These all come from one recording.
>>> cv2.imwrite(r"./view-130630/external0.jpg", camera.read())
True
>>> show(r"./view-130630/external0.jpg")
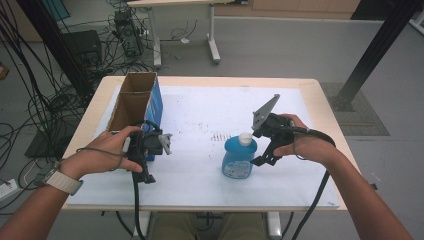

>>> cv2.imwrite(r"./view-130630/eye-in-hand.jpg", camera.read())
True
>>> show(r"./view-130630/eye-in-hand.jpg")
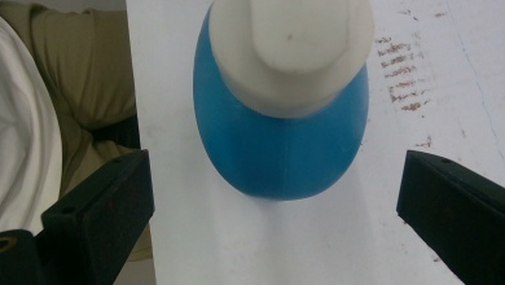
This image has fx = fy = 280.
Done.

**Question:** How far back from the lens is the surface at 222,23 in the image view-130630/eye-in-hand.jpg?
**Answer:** approx. 5.2 cm

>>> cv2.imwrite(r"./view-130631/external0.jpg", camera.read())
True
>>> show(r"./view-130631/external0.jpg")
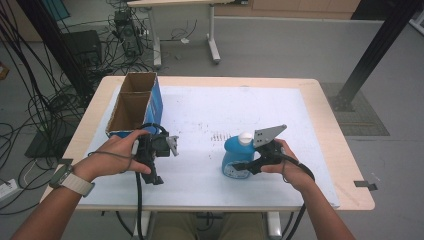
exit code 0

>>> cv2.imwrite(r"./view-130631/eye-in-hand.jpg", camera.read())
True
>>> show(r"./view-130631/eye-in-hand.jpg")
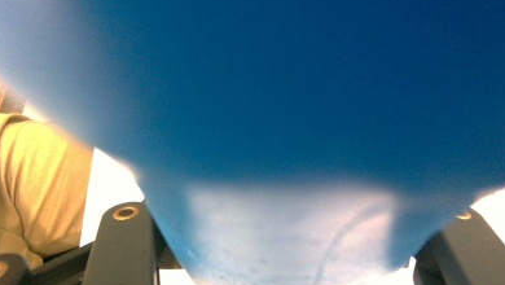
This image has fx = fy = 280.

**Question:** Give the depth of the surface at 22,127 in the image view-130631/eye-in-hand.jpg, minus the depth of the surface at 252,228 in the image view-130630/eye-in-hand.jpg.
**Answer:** 9.8 cm

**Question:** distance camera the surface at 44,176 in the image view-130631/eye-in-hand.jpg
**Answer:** approx. 30.8 cm

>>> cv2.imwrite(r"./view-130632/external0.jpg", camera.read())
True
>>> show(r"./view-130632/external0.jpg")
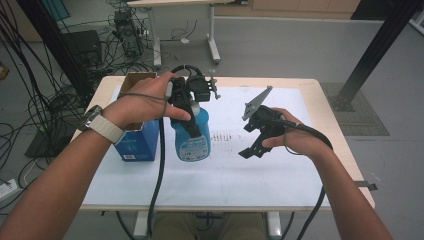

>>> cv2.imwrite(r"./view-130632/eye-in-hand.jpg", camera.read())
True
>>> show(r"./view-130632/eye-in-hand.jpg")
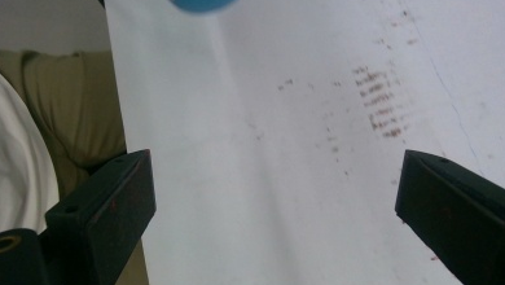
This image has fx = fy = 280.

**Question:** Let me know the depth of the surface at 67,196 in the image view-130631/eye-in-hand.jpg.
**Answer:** approx. 31.6 cm

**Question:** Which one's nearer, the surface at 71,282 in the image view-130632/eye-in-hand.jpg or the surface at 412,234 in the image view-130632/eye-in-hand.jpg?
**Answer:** the surface at 71,282 in the image view-130632/eye-in-hand.jpg

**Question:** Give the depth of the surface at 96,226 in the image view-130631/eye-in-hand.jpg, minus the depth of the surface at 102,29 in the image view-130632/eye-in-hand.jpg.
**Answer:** -88.9 cm

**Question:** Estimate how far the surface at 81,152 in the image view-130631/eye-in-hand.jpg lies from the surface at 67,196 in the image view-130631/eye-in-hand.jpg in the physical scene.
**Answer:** approx. 5.3 cm

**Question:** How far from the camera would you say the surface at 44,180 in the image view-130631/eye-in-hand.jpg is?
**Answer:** approx. 30.7 cm

